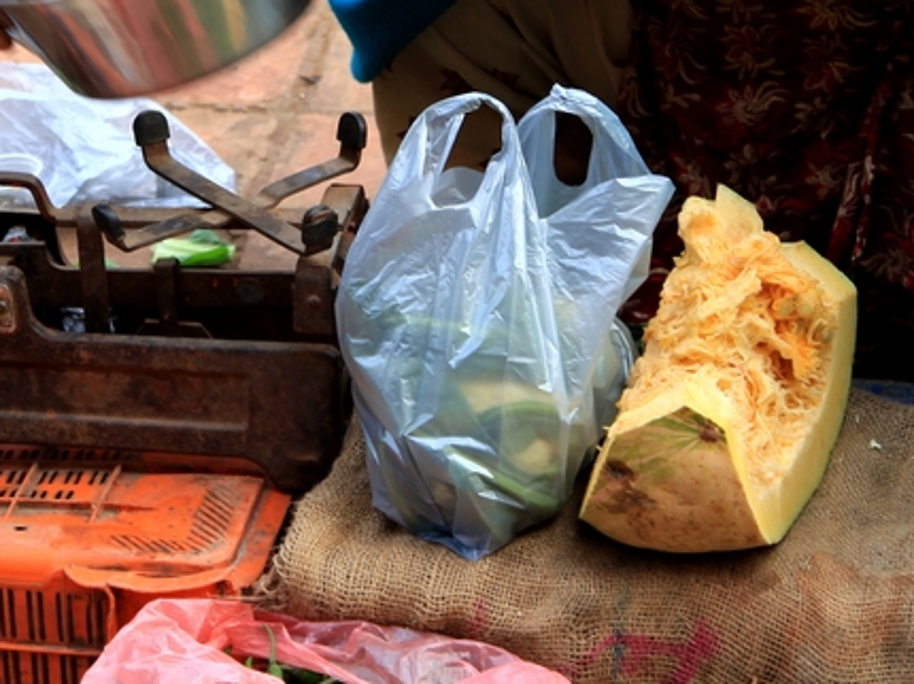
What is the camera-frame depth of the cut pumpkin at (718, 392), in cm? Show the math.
Edge pixels: (751, 202), (633, 547)
Physical size parallel to the image plane ≈ 38.7 cm
Apparent size = √((751 - 633)² + (547 - 202)²) = 365 px
Focal length ≈ 2380 px
Distance from the camera = focal length · physical size / apparent size = 2380 · 38.7 / 365 = 252.3 cm
